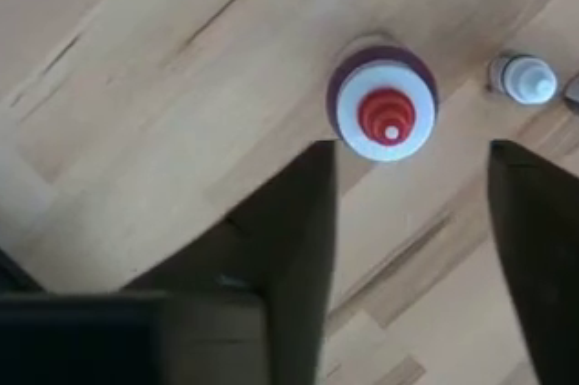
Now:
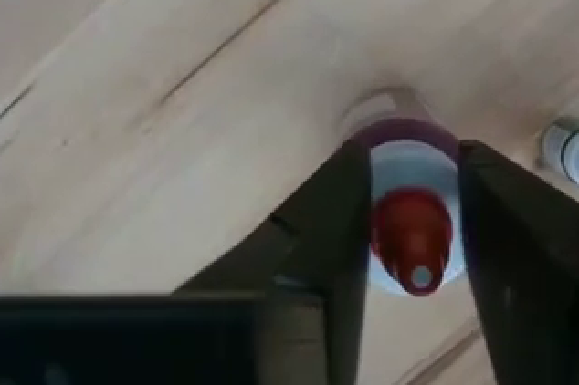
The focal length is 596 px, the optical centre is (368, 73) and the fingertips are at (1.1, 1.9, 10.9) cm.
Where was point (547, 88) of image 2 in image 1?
[492, 27]
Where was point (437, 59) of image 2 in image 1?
[405, 5]
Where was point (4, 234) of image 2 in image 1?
[62, 154]
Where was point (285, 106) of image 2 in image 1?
[285, 46]
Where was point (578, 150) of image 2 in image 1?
[513, 71]
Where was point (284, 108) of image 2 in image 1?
[284, 48]
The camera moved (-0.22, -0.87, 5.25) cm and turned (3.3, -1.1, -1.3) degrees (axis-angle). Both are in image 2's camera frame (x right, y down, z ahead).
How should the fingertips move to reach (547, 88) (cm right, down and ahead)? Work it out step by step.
Same point in image 1: (492, 27)
Lens distortion: small
With the camera's turn undone = (492, 27) rotated by (-3.3, 1.1, 1.3) degrees = (504, 64)
Disparity in x = 504 - 547 = -43 px
Pixels from centre = 504 - 368 = 136 px
Depth = (focal length × move right - pixels from centre × move ahead) / disparity = (596 × (-0.22) - 136 × 5.25) / (-43) = (-131.12 - 714) / (-43) = -845.12 / (-43) = 19.7 cm
Right of the camera = (x - centre x) × depth / focal length = (547 - 368) × 19.7 / 596 = 5.9 cm
Down from the camera = (y - centre y) × depth / focal length = (88 - 73) × 19.7 / 596 = 0.5 cm
From the fingertips = (right, down, depth) - fingertips = (5.9, 0.5, 19.7) - (1.1, 1.9, 10.9) = (4.8, -1.4, 8.8) cm
Between the fingers? no
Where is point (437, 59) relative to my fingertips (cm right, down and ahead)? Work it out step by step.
Same point in image 1: (405, 5)
Lens distortion: small
With the camera's turn undone = (405, 5) rotated by (-3.3, 1.1, 1.3) degrees = (417, 40)
Disparity in x = 417 - 437 = -20 px
Pixels from centre = 417 - 368 = 49 px
Depth = (focal length × move right - pixels from centre × move ahead) / disparity = (596 × (-0.22) - 49 × 5.25) / (-20) = (-131.12 - 257.25) / (-20) = -388.37 / (-20) = 19.4 cm
Right of the camera = (x - centre x) × depth / focal length = (437 - 368) × 19.4 / 596 = 2.2 cm
Down from the camera = (y - centre y) × depth / focal length = (59 - 73) × 19.4 / 596 = -0.5 cm
From the fingertips = (right, down, depth) - fingertips = (2.2, -0.5, 19.4) - (1.1, 1.9, 10.9) = (1.1, -2.4, 8.5) cm
Between the fingers? no
